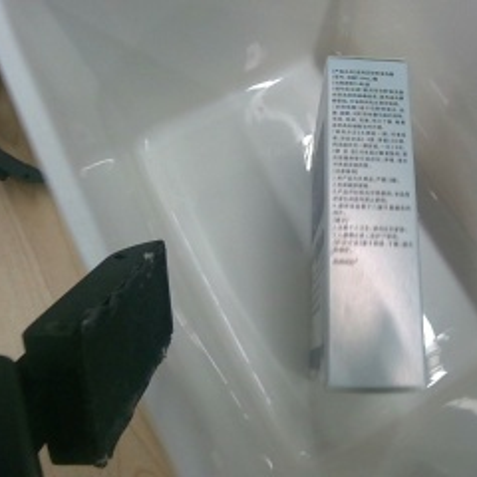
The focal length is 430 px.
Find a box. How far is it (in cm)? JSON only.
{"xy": [366, 352], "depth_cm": 15.3}
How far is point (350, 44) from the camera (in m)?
0.277
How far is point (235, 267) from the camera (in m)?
0.251
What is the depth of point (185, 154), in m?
0.270
